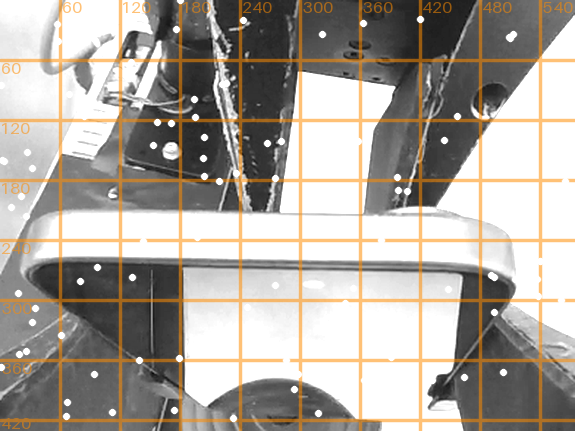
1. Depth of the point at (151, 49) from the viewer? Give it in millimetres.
It's roughly 531 millimeters from the lens.
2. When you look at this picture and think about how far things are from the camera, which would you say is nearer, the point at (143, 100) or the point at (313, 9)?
The point at (313, 9) is the nearer one.
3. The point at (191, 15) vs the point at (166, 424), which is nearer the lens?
The point at (166, 424) is the nearer one.
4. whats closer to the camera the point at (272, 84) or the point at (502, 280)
the point at (502, 280)
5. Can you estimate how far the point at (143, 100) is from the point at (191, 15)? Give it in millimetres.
Estimated: 77 millimeters.
